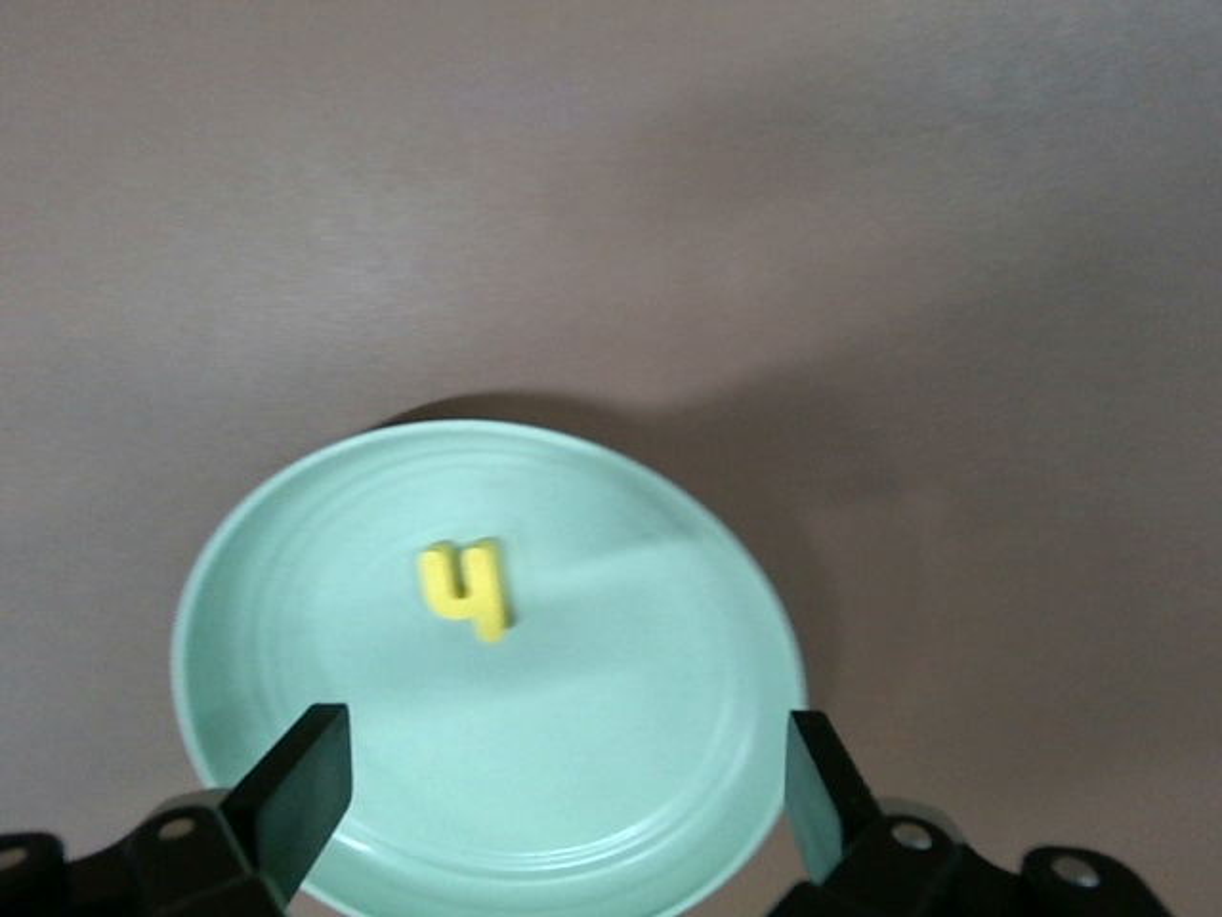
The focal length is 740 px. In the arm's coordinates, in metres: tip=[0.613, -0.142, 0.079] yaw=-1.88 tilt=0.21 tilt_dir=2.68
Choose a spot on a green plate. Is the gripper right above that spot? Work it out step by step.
Green plate: at (631, 767)
Going straight down, the gripper lands at: (593, 584)
Gap right in the picture ≈ 0.011 m
Gap up in the picture ≈ -0.072 m
Picture right, in the arm's axes = (cos(yaw), sin(yaw)) = (cos(-1.88), sin(-1.88)) = (-0.304, -0.953)
Picture up, in the arm's axes = (-sin(yaw), cos(yaw)) = (0.953, -0.304)
Move = gap right × picture right + gap up × picture up = 0.011 × (-0.304, -0.953) + (-0.072) × (0.953, -0.304) = (-0.072, 0.011) m
Goal = tip + move = (0.613, -0.142) + (-0.072, 0.011) = (0.541, -0.131) m
Distance to move = √((-0.072)² + 0.011²) = 0.073 m
Lined up (within 0.02 m)? 0.073 ≥ 0.02, so no
